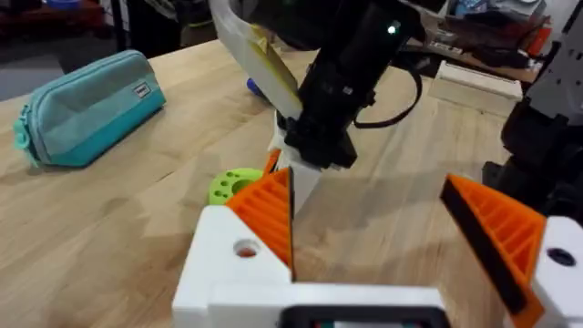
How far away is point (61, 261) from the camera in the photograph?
11.99 inches

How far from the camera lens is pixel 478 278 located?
0.358 meters

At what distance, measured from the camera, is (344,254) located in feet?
1.177

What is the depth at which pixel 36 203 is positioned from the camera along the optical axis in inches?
13.99

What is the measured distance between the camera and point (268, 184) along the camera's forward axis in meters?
0.154

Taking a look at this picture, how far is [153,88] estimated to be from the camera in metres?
0.526

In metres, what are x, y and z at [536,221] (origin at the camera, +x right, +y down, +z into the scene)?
(0.092, 0.020, 0.123)

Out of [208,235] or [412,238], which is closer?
[208,235]

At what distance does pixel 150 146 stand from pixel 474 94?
0.729 m

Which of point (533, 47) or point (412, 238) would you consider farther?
point (533, 47)

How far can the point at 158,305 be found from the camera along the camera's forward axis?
11.19 inches

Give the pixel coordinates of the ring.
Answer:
(232, 185)

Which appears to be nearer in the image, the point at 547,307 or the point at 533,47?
the point at 547,307

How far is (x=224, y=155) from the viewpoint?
18.69 inches

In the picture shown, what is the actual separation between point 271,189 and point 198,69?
63.6 centimetres

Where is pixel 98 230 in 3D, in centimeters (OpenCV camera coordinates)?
(-19.4, 6.4, 33.9)

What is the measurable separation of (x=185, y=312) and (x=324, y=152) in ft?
0.650

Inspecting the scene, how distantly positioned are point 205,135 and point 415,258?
0.339 metres
